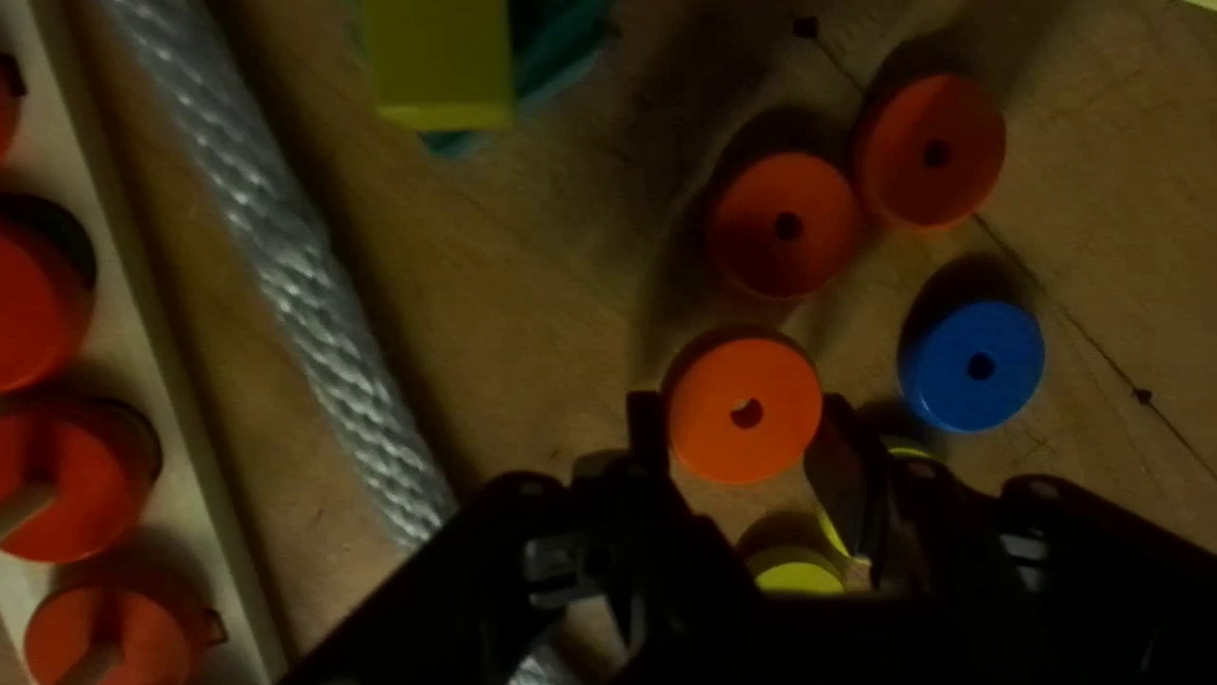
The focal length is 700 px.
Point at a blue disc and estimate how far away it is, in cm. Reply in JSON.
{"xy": [974, 360], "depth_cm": 17.9}
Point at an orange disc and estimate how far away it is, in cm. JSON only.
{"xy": [932, 134], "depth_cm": 16.0}
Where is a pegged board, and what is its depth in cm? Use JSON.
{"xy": [125, 369], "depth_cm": 15.4}
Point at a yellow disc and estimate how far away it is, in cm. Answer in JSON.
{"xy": [792, 569], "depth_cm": 18.8}
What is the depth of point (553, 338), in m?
0.176
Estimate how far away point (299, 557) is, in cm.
18.3
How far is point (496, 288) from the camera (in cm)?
17.1
